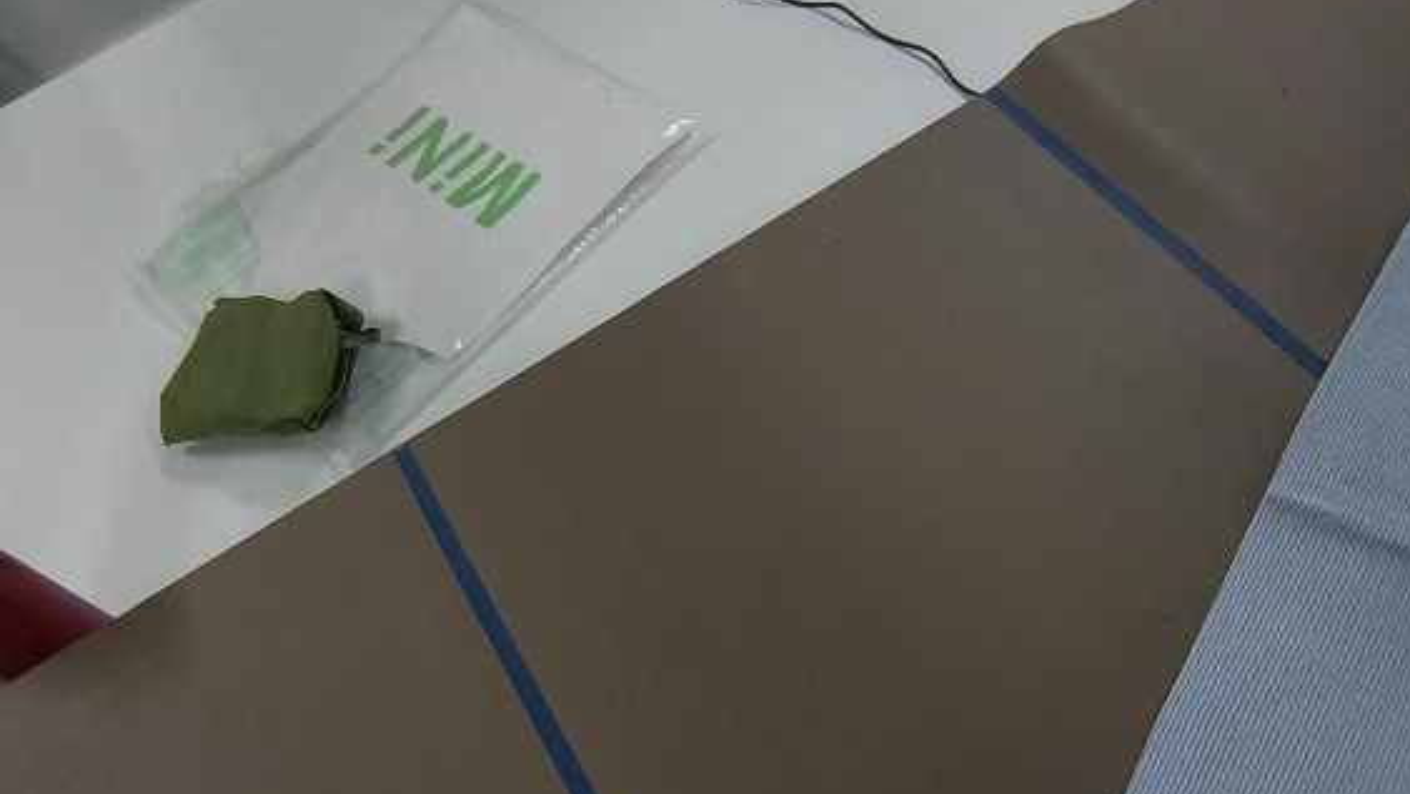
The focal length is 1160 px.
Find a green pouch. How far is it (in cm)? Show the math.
Position in the image: (264, 369)
Opposite edges: (173, 374), (355, 355)
Apparent span = √((355 - 173)² + (374 - 355)²) = 183 px
Physical span ≈ 13.0 cm
Depth = focal length · physical span / apparent span = 1160 · 13.0 / 183 = 82.4 cm
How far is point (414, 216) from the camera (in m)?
0.879
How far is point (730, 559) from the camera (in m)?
0.573
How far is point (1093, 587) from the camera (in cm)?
53.3
